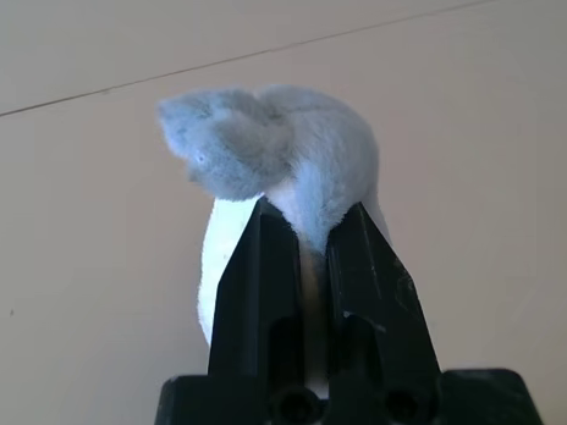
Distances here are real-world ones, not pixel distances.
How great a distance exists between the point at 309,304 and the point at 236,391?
0.034 m

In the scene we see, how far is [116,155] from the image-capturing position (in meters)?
0.281

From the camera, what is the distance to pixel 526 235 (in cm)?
29.1

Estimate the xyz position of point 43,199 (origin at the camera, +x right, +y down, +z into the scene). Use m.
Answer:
(-0.128, -0.007, 0.254)

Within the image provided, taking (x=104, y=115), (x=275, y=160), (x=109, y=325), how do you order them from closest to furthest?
(x=275, y=160), (x=109, y=325), (x=104, y=115)

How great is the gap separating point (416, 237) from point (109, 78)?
22.7cm

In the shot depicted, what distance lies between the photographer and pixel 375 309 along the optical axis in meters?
0.080

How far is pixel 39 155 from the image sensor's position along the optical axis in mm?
272

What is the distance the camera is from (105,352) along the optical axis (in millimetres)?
210

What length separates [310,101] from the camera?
114 millimetres

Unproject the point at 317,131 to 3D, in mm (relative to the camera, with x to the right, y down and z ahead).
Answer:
(7, -18, 107)

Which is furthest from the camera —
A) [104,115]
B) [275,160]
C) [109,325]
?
[104,115]

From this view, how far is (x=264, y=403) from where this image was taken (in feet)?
0.210

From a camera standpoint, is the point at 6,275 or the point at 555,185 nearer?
the point at 6,275

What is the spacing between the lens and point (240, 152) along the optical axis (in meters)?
0.098

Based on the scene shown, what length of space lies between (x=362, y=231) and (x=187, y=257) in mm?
163

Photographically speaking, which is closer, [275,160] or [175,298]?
[275,160]

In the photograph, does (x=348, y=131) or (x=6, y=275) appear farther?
(x=6, y=275)

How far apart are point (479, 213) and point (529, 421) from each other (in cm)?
25.2

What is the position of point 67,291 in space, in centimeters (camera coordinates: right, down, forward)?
(-10.0, 3.7, 22.4)

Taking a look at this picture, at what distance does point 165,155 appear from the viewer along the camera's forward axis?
288 mm

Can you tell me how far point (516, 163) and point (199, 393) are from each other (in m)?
0.323

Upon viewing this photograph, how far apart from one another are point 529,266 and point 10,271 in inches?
10.70
